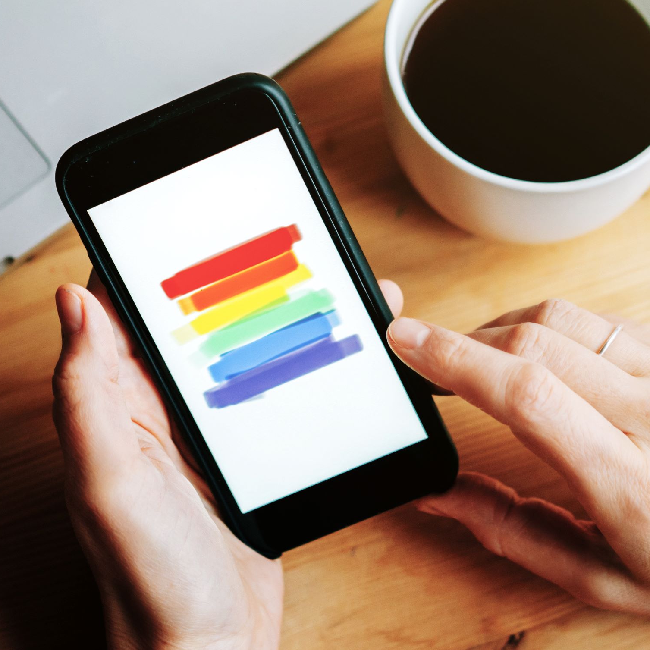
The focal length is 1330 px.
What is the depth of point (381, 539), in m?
0.421
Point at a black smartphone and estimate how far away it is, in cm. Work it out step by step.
Location: (255, 313)
Endpoints: (148, 113), (365, 516)
Size in pixels = √((365 − 148)² + (516 − 113)²) = 458 px
Actual size ≈ 13.4 cm
Distance = focal length × actual size ÷ size in pixels = 1330 × 13.4 ÷ 458 = 38.9 cm
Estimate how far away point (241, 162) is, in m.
0.384
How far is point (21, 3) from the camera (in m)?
0.432
